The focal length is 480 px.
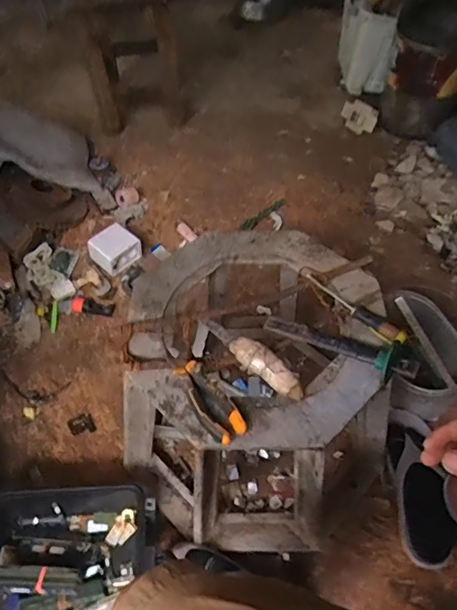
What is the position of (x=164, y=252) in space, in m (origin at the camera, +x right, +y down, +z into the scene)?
(-0.180, -0.148, 1.337)

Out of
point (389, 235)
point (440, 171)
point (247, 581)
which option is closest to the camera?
point (247, 581)

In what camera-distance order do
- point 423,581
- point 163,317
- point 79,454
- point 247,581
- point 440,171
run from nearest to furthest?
point 247,581 < point 163,317 < point 423,581 < point 79,454 < point 440,171

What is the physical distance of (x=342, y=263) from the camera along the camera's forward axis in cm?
79.6

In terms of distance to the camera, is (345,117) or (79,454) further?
(345,117)

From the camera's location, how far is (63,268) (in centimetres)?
123.9

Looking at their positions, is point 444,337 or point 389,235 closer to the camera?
point 444,337

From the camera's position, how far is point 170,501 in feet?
2.910

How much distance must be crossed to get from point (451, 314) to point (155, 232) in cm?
82.8

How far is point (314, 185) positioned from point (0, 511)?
1178mm

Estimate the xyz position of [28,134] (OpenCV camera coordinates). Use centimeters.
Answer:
(-58.8, -50.3, 140.2)

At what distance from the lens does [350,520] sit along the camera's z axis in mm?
879

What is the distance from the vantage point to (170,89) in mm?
1605

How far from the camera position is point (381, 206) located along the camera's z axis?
1.451 meters

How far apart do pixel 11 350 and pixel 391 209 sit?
1.122 metres

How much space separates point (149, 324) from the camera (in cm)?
71.4

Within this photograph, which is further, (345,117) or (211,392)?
(345,117)

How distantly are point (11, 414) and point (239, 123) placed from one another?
1.269 metres

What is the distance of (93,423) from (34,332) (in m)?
0.297

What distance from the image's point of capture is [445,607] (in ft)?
2.622

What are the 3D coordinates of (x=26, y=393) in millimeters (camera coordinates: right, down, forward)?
(-448, 196, 1054)

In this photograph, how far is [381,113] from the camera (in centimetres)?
173.8

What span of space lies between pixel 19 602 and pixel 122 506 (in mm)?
209
